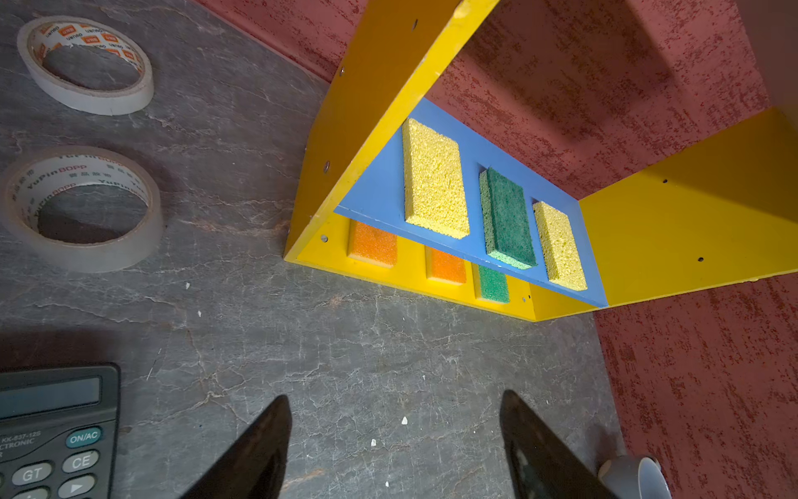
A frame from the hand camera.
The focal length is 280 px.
<question>Which gripper-frame move puts the fingers right at the white tape roll at x=70, y=161?</question>
<answer>Your fingertips get to the white tape roll at x=70, y=161 if you move the hand 272 mm left, 43 mm up and 184 mm forward.</answer>
<question>Is the gripper going to be short of the outer orange sponge at x=372, y=243 even after moving 700 mm in the direction it points? Write 1 for yes and 0 for no.</question>
<answer>0</answer>
<question>Left/right offset of the yellow sponge at x=436, y=210 with respect to the end effector?</question>
<answer>The side offset from the fingertips to the yellow sponge at x=436, y=210 works out to 45 mm right.</answer>
<question>Gripper needs to go left or right to reach the outer orange sponge at x=372, y=243?</question>
<answer>The outer orange sponge at x=372, y=243 is positioned to the gripper's left.</answer>
<question>Suppose you drive the end effector forward by 300 mm. Would you still come up short of the yellow sponge at x=436, y=210? Write 1 for yes and 0 for no.</question>
<answer>0</answer>
<question>How far is the green-topped sponge at x=508, y=240 in front of your fingers, counting only the direction they point?</question>
<answer>The approach-axis offset between the TCP and the green-topped sponge at x=508, y=240 is 243 mm.</answer>
<question>Left or right: where is the green-topped sponge at x=508, y=240 relative to the jaws?</question>
<answer>Relative to the end effector, the green-topped sponge at x=508, y=240 falls on the right.</answer>
